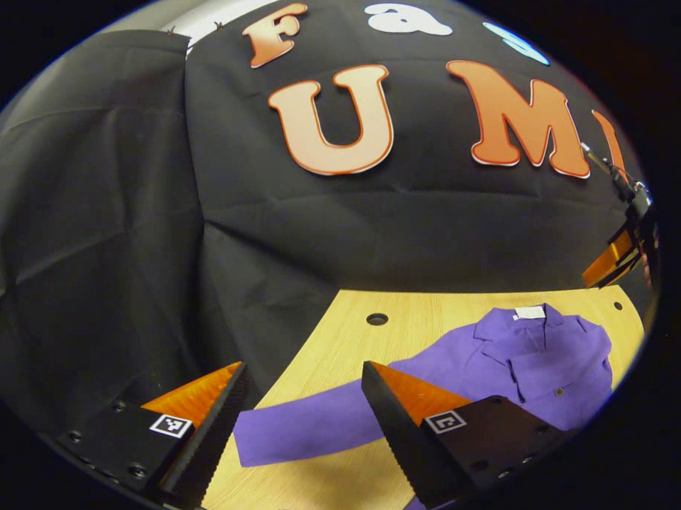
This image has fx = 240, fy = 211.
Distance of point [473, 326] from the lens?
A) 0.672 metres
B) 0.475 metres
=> B
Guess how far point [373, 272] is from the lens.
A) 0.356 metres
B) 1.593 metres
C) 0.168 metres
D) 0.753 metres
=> D
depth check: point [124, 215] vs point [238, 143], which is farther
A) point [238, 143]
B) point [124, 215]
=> A
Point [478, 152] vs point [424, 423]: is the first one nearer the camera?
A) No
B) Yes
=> A
